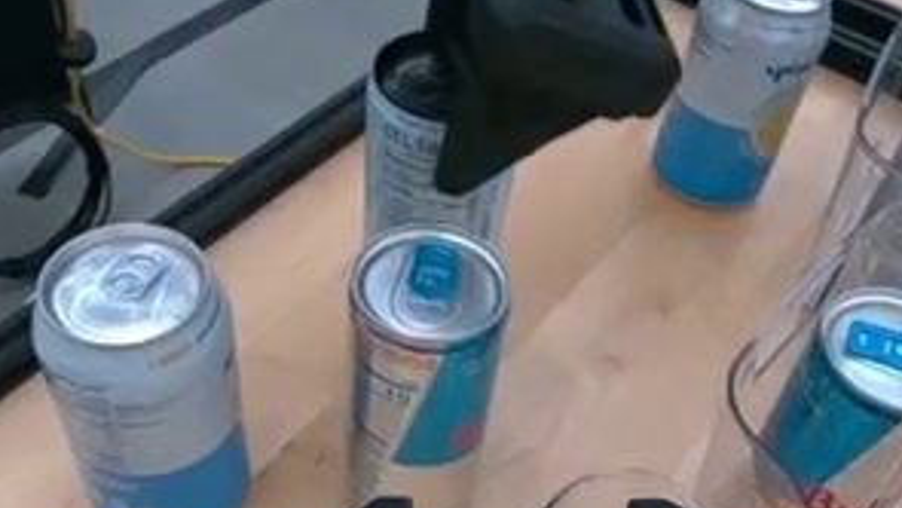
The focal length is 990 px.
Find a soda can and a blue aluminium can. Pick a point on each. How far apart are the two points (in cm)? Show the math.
Soda can: pixel (136, 313), depth ≈ 31.5 cm
Blue aluminium can: pixel (759, 38), depth ≈ 47.5 cm
Gap in the image plane ≈ 28.7 cm
Depth gap = 47.5 - 31.5 = 16.0 cm
Total distance = √(gap in the image plane² + depth gap²) = √(28.7² + 16.0²) = 32.9 cm
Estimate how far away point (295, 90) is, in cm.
204.5
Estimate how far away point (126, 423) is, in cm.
32.8
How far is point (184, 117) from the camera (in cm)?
195.4
